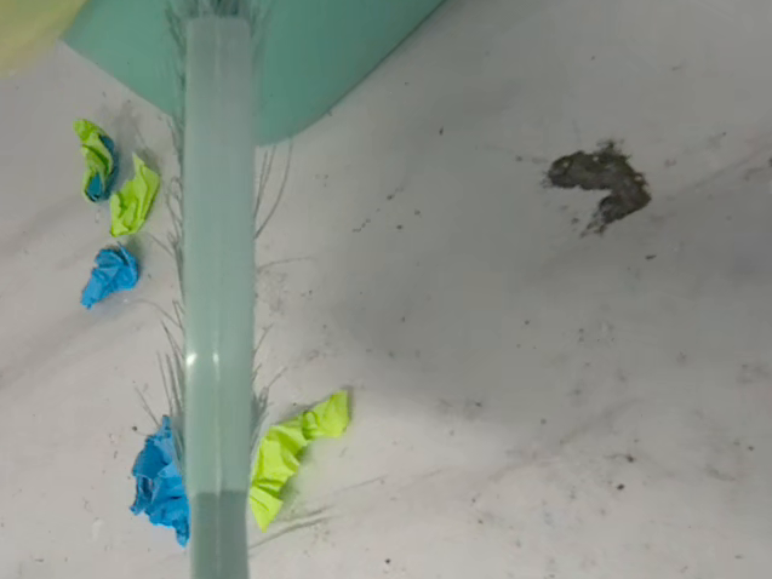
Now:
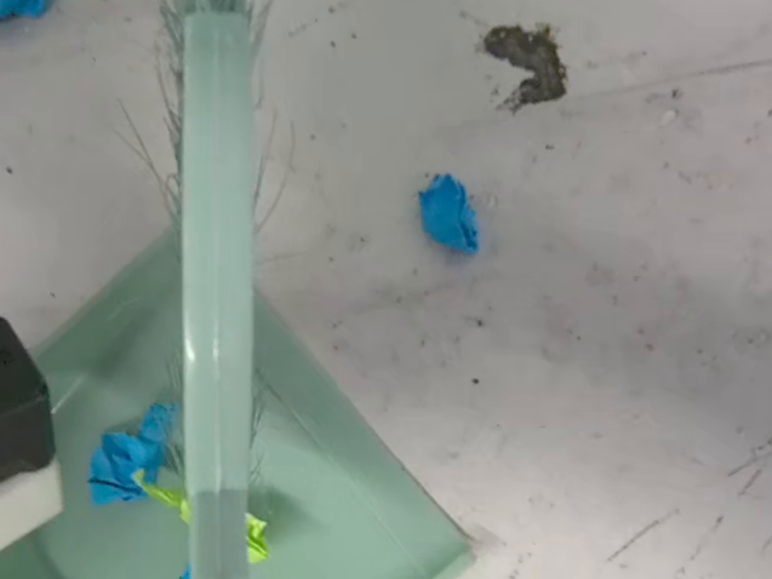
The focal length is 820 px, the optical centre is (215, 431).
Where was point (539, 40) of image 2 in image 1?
[606, 157]
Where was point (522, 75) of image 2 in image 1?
[599, 196]
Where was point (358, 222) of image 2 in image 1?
[469, 388]
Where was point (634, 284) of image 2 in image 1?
out of view
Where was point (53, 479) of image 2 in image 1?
out of view
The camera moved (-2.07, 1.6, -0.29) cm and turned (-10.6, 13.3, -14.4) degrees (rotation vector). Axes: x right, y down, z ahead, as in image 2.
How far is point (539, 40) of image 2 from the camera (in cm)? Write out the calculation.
In image 1: (606, 157)
Lens distortion: small, but non-square pixels can throw off triangulation
Depth by eye ≈ 26.0 cm
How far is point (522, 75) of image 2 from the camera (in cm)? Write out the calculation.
In image 1: (599, 196)
Lens distortion: small, but non-square pixels can throw off triangulation
Depth by eye ≈ 26.0 cm
